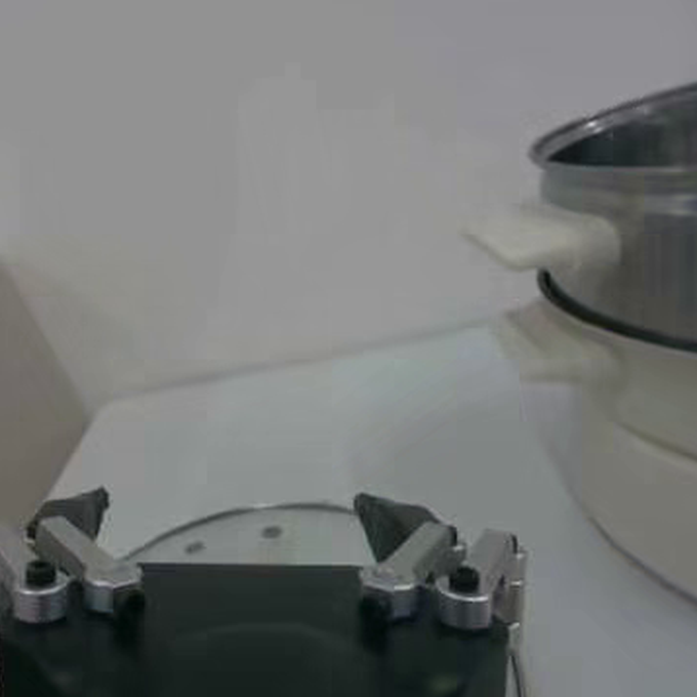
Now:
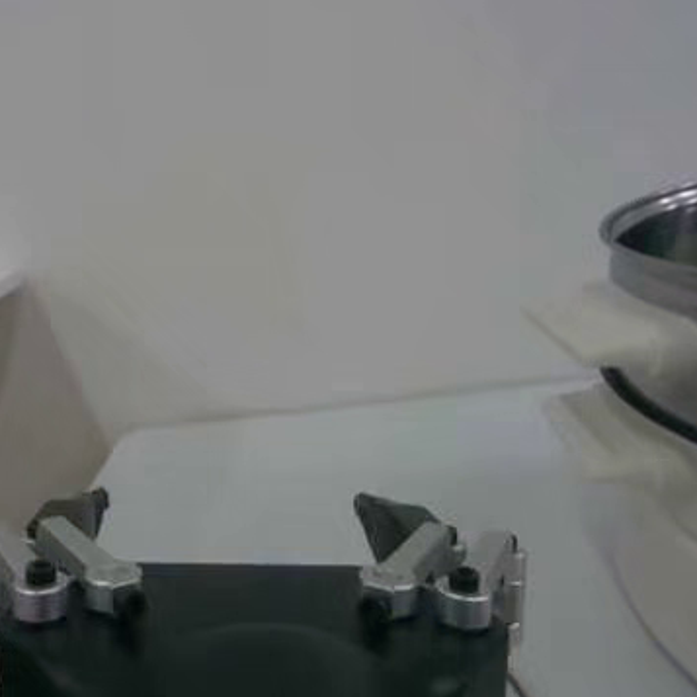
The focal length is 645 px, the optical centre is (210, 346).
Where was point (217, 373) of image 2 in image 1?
[190, 336]
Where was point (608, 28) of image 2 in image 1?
out of view
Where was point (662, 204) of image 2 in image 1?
[589, 127]
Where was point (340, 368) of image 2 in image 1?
[309, 321]
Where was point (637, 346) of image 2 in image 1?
[558, 246]
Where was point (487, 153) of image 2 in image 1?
[434, 100]
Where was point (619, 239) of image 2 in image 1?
[548, 158]
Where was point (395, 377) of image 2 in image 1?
[362, 327]
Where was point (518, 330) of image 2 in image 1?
[477, 272]
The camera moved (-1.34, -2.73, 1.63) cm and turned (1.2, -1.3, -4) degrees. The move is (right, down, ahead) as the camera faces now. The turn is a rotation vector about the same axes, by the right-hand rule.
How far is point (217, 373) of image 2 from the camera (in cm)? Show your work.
Same point in image 1: (190, 336)
Lens distortion: small
Corrected for the turn = (190, 336) rotated by (-1.2, 1.3, 4) degrees = (205, 349)
Parallax in y = 349 - 373 = -24 px
Pixels from centre = 349 - 346 = 3 px
Depth = (focal length * move down - pixels from centre * move ahead) / parallax = (645 * (-2.73) - 3 * 1.63) / (-24) = (-1760.85 - 4.89) / (-24) = -1765.74 / (-24) = 73.6 cm
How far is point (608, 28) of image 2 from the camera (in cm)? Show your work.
Same point in image 1: out of view, so can't triangulate
Depth by eye: about 55.9 cm
